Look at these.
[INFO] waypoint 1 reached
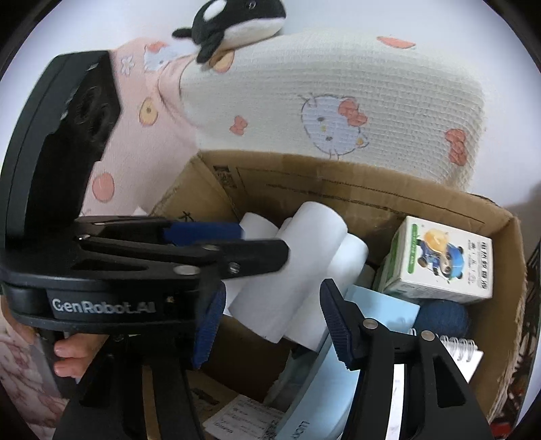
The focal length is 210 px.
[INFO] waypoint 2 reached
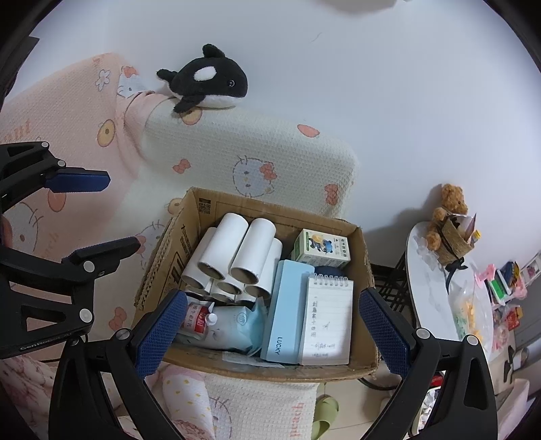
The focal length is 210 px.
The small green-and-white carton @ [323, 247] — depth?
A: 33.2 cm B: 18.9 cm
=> A: 33.2 cm
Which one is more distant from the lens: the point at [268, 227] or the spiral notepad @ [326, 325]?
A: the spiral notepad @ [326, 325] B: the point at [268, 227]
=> B: the point at [268, 227]
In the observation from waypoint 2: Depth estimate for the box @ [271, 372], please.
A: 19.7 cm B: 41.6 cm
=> A: 19.7 cm
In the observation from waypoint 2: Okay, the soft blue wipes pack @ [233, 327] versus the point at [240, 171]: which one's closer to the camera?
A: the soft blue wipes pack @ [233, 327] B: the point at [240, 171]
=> A: the soft blue wipes pack @ [233, 327]
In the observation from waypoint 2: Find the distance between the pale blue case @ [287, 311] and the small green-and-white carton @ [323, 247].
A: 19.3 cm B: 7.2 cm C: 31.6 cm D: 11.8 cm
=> D: 11.8 cm
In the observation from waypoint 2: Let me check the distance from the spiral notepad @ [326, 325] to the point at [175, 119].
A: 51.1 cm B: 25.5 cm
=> A: 51.1 cm
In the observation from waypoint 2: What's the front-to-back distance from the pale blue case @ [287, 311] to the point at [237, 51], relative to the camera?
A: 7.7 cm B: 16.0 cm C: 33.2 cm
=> A: 7.7 cm
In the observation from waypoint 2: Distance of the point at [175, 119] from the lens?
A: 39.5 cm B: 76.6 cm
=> A: 39.5 cm
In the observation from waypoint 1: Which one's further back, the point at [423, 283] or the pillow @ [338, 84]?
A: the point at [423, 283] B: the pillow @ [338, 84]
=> B: the pillow @ [338, 84]
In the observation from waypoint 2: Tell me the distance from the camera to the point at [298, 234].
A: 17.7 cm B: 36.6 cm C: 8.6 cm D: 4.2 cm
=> B: 36.6 cm
